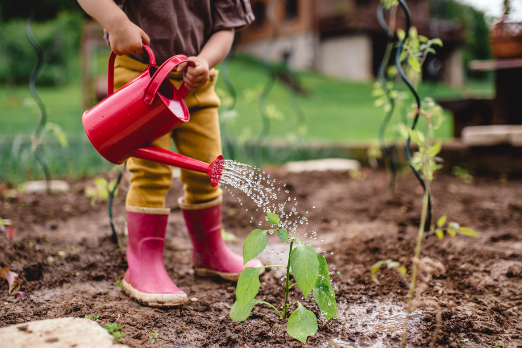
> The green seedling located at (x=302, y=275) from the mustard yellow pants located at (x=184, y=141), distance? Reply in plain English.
The distance separating the green seedling located at (x=302, y=275) and the mustard yellow pants located at (x=184, y=141) is roughly 43.5 centimetres.
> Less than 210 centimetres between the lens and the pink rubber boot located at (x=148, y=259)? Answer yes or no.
yes
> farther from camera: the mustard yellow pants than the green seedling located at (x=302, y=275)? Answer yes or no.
yes
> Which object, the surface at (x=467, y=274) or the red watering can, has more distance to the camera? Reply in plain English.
Between the surface at (x=467, y=274) and the red watering can, the one lying at greater depth is the surface at (x=467, y=274).
